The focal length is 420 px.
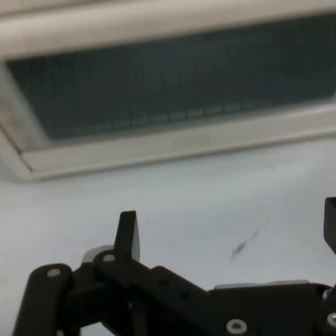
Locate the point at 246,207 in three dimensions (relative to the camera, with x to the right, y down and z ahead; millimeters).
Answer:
(87, 44, 472)

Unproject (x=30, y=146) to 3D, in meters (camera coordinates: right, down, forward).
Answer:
(-0.144, -0.022, 0.443)

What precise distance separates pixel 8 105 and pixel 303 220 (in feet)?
1.048

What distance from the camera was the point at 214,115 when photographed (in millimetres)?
453

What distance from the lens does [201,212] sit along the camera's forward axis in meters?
0.472

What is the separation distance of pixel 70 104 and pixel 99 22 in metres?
0.160

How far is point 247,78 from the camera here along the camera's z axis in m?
0.412

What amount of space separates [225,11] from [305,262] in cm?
27.9

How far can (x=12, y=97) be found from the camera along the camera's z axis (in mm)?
376

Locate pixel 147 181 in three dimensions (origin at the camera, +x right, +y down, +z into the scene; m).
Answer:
(-0.024, 0.016, 0.499)

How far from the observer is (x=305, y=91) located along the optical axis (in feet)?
1.442

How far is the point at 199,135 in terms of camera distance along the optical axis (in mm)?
471

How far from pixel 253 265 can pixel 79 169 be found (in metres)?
0.219

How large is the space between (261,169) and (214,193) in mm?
64

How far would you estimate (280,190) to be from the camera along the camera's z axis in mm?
481

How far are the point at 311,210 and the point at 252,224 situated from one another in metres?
0.066

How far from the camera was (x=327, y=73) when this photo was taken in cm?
41.8

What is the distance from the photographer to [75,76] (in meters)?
0.371
